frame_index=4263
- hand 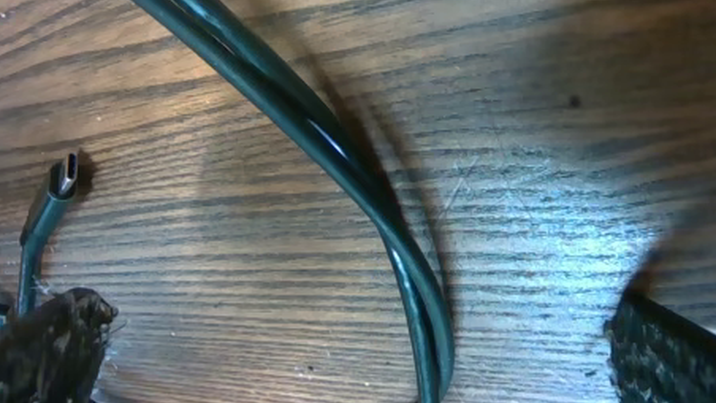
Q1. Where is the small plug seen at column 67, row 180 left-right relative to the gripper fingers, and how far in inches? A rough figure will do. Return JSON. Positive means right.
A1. {"right_in": -3}

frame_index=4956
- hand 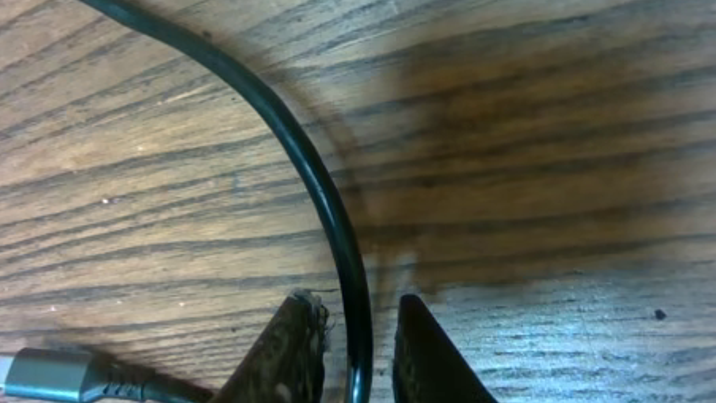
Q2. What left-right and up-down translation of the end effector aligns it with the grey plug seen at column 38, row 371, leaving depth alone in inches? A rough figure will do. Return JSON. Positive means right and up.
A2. {"right_in": -3, "up_in": -2}

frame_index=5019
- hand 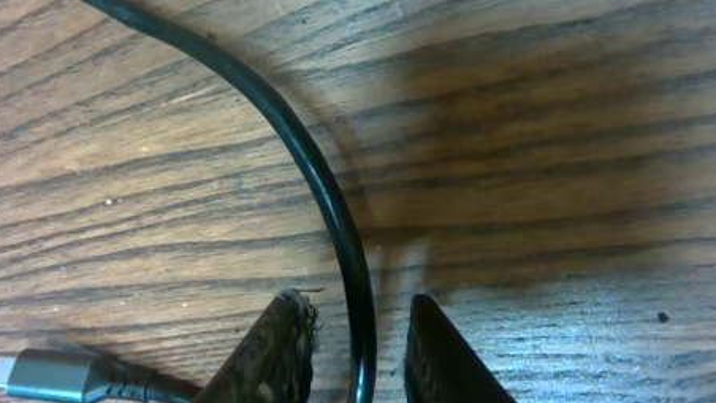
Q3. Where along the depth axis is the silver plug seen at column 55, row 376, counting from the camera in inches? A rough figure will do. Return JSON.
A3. {"value_in": 5}

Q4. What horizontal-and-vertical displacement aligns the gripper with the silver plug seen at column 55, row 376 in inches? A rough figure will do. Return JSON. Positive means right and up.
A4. {"right_in": -3, "up_in": -2}

